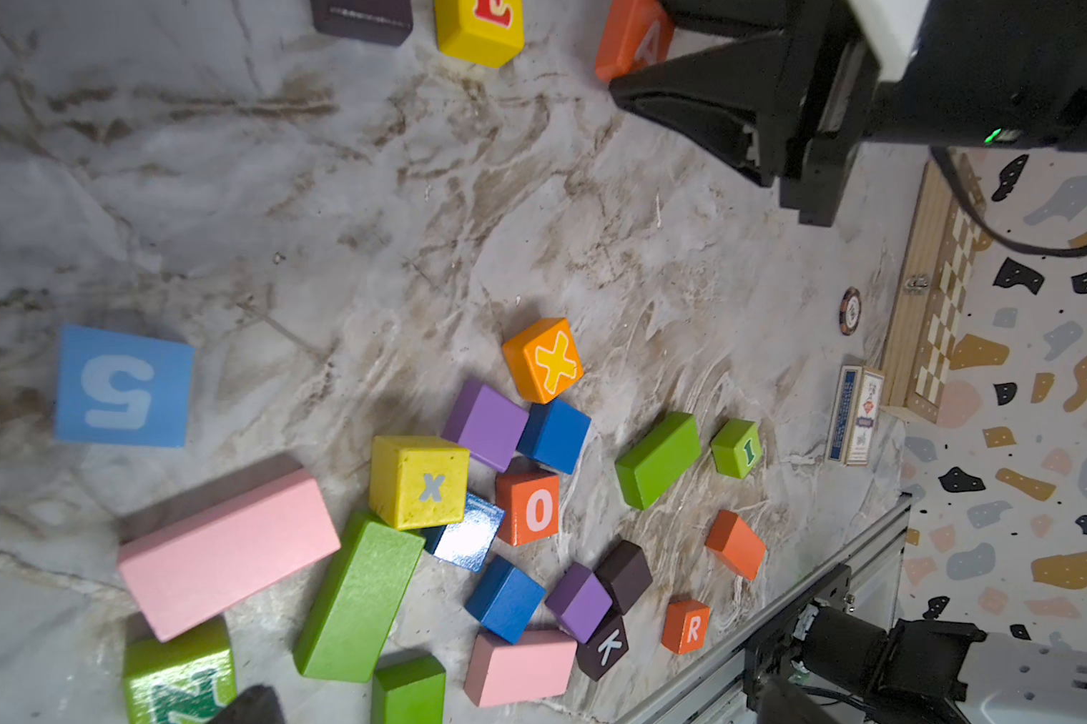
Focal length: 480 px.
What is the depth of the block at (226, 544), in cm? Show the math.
True size ≈ 3.1 cm
Edges: (209, 509), (250, 594)
Size in the image = √((250 − 209)² + (594 − 509)²) = 94 px
Distance = focal length × true size ÷ size in the image = 480 × 3.1 ÷ 94 = 15.8 cm
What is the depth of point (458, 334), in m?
0.215
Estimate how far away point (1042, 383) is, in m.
0.548
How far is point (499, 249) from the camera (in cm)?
22.0
